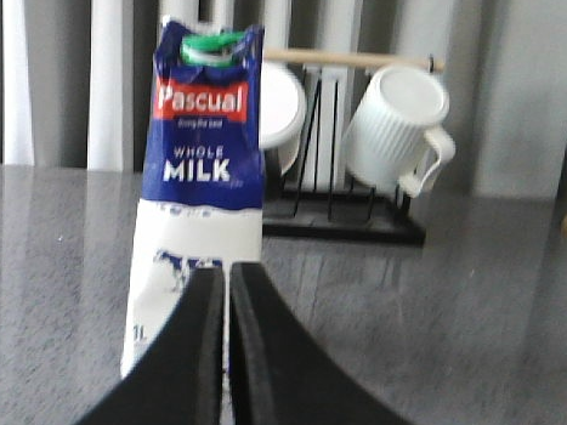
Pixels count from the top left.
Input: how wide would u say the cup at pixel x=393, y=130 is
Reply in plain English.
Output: Measured across, the cup at pixel x=393, y=130 comes to 9.9 cm.
